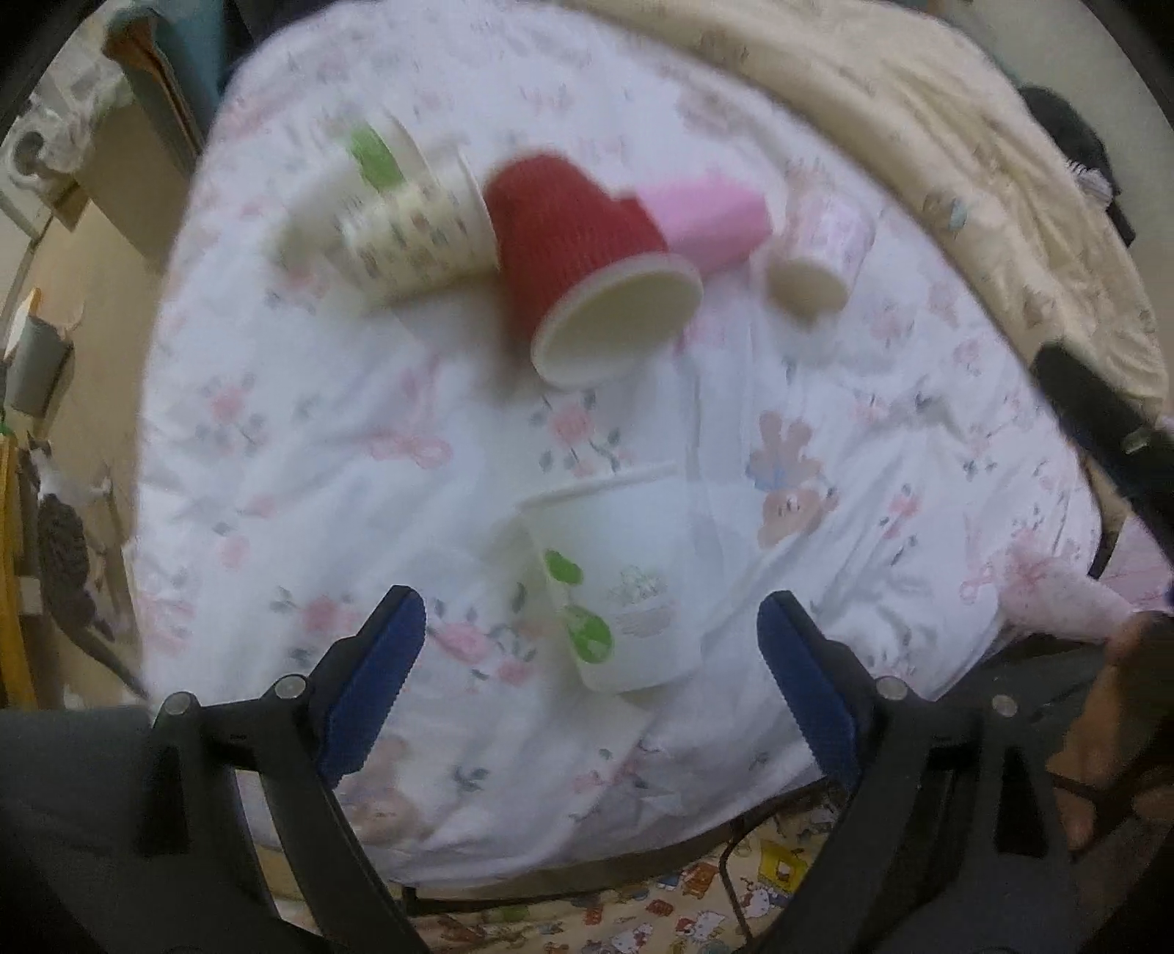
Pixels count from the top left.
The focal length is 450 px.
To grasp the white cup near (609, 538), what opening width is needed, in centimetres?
The white cup near (609, 538) is roughly 5.1 centimeters across.
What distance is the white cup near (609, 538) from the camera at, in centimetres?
Relative to the camera, the white cup near (609, 538) sits at a depth of 15.4 centimeters.
